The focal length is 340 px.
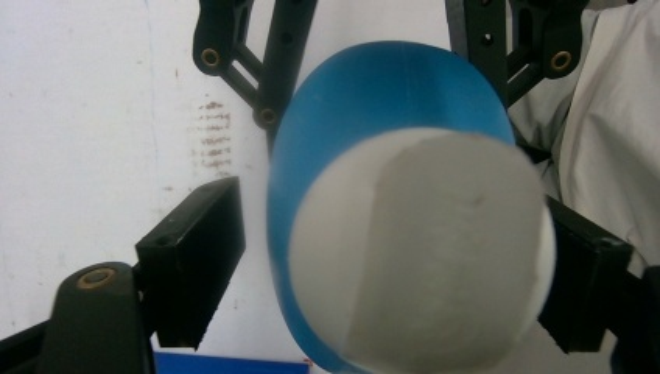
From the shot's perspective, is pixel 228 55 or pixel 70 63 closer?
pixel 228 55

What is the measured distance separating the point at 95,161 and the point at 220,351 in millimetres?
233

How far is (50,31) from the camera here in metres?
0.328

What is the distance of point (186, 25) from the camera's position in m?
0.318

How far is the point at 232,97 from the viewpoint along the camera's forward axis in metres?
0.321

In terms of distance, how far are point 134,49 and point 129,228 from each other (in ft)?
0.582

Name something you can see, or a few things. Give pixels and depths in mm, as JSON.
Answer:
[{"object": "white cap", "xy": [424, 250], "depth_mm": 51}]

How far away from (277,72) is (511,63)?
5.6 cm

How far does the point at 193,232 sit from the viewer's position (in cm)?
9.6

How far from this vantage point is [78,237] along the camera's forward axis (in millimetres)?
351

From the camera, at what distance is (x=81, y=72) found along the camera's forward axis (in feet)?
1.084

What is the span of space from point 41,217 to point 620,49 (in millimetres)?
642

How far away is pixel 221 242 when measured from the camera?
0.115 m

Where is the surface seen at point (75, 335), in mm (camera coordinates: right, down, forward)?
(-52, 30, 68)

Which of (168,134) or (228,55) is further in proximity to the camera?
(168,134)

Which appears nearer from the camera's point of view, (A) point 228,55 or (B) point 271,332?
(A) point 228,55

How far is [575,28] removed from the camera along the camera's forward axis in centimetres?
7.0

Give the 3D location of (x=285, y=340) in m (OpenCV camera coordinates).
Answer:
(-0.046, 0.156, 0.344)
